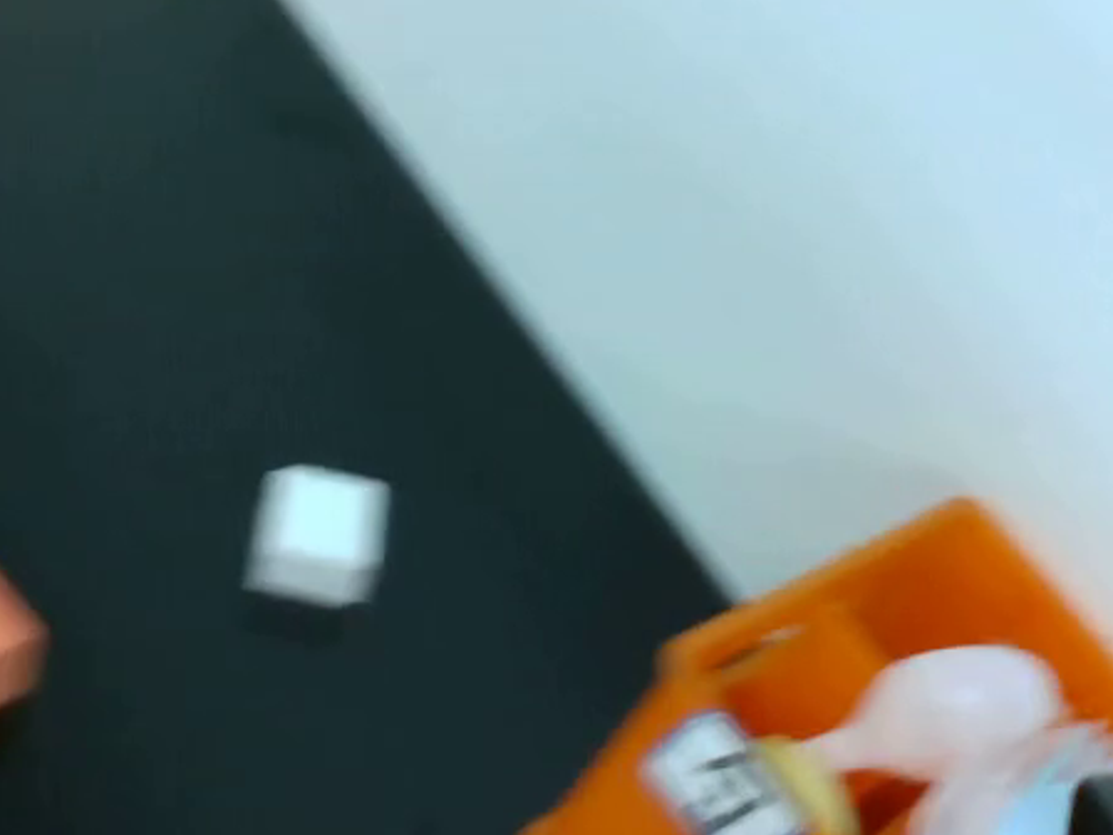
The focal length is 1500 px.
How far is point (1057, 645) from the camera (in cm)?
47.5
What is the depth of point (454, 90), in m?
0.636
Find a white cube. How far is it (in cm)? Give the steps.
Position in the image: (321, 519)
Edges: (308, 600), (331, 471)
Span in pixels = sqrt((331 - 308)^2 + (600 - 471)^2) = 131 px
Actual span ≈ 4.6 cm
Distance from the camera = focal length * actual span / span in pixels = 1500 * 4.6 / 131 = 52.7 cm
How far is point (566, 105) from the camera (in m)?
0.595
